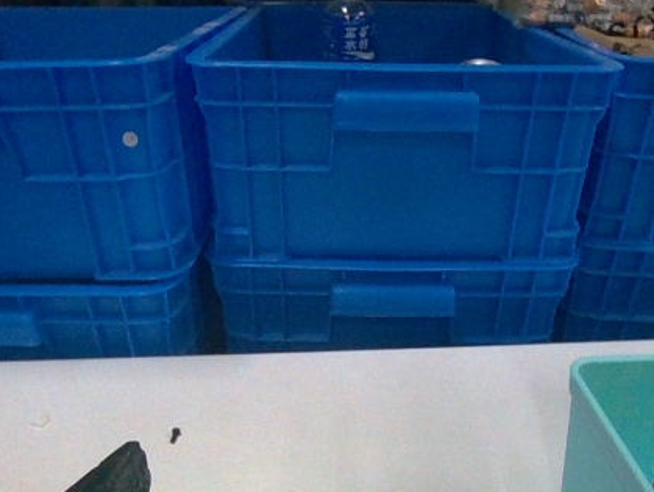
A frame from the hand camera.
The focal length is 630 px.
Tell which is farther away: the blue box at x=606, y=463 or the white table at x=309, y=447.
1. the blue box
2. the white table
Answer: 2.
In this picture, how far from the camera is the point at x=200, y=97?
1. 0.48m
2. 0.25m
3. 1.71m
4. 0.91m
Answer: 1.
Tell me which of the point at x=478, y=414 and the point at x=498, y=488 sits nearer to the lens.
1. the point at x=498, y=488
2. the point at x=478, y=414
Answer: 1.
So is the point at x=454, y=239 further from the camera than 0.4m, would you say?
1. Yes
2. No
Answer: 1.
